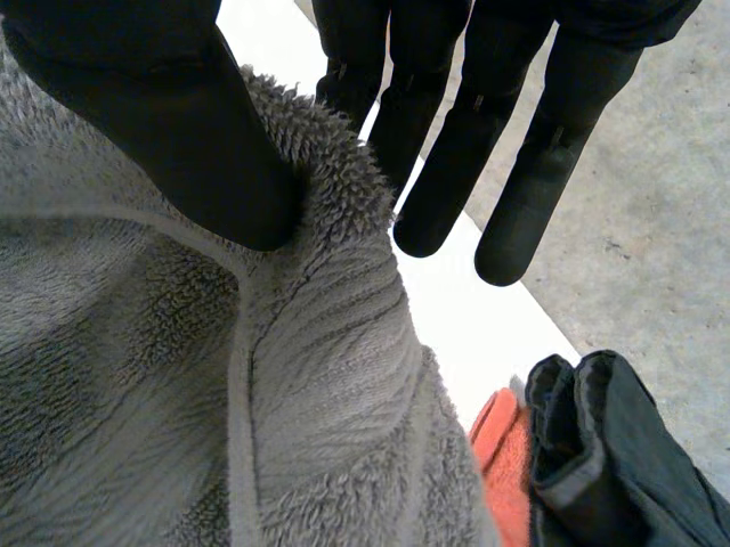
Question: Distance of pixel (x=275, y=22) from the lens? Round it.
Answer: 49 cm

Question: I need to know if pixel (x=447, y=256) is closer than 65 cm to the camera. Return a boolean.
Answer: true

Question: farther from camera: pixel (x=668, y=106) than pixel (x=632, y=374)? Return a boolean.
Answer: true

